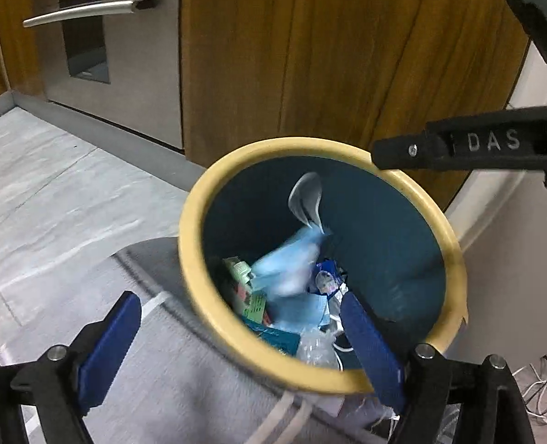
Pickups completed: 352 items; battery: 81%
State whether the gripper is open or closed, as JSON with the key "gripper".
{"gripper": "open"}
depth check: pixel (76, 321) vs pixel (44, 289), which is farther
pixel (44, 289)
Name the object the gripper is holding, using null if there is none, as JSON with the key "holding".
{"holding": null}
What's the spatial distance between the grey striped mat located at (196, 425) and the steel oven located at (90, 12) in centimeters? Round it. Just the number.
56
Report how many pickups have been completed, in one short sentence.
352 items have been picked up.
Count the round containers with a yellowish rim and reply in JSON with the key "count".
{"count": 1}
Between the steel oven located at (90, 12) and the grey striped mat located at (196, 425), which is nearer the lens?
grey striped mat
